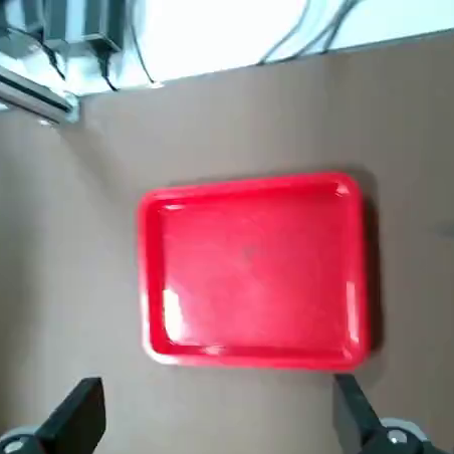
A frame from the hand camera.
> Quick check: width of the red tray? A rough figure will do.
approx. 0.33 m
